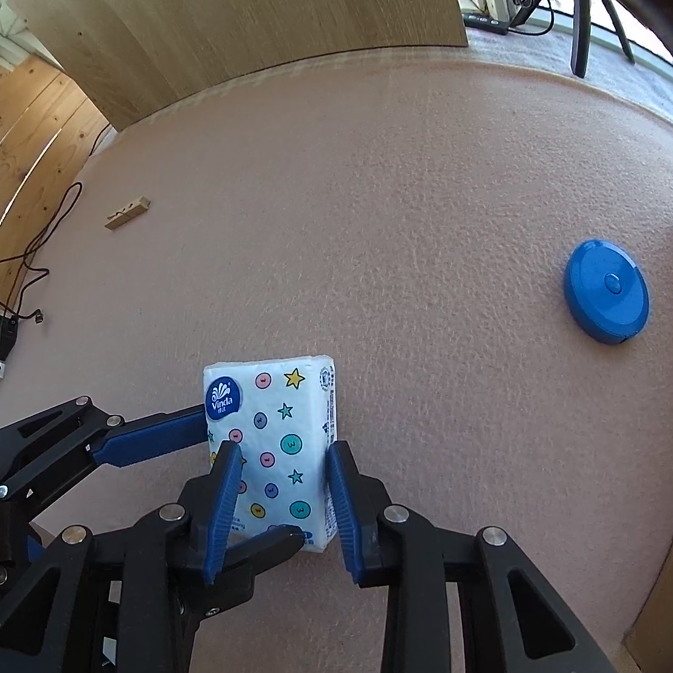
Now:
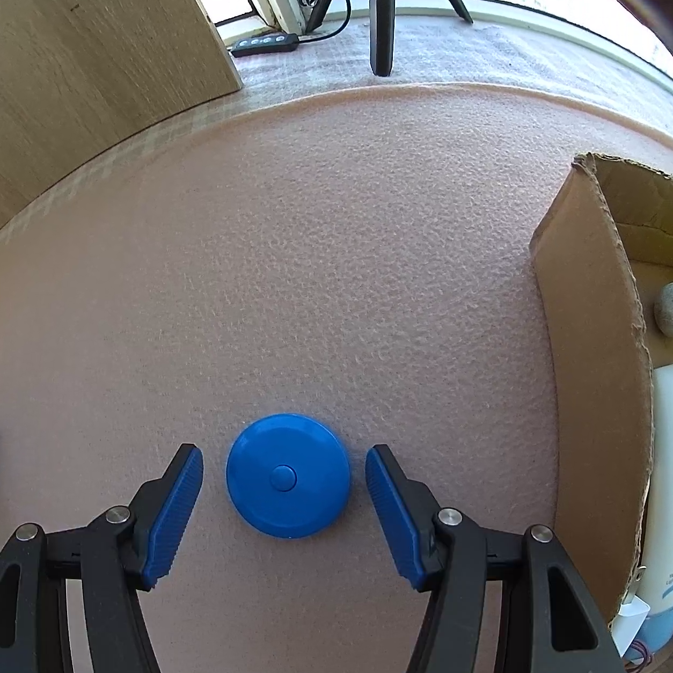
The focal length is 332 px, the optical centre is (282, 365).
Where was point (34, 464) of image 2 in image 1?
[209, 269]
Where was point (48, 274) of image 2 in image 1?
[269, 121]
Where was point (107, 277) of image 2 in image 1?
[357, 127]
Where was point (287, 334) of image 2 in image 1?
[540, 199]
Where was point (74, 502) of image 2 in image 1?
[267, 303]
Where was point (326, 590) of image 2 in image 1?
[560, 415]
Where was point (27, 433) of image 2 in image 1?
[209, 241]
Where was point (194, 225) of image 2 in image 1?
[452, 114]
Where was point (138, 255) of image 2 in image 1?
[395, 119]
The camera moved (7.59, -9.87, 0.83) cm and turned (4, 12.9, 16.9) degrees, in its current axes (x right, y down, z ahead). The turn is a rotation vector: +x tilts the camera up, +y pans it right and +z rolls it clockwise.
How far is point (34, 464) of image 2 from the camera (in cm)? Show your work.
Match in image 1: (209, 269)
Lens distortion: too large to triangulate
Estimated depth ≈ 18.6 cm
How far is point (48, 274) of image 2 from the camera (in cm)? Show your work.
Match in image 1: (269, 121)
Lens distortion: too large to triangulate
Estimated depth ≈ 22.1 cm
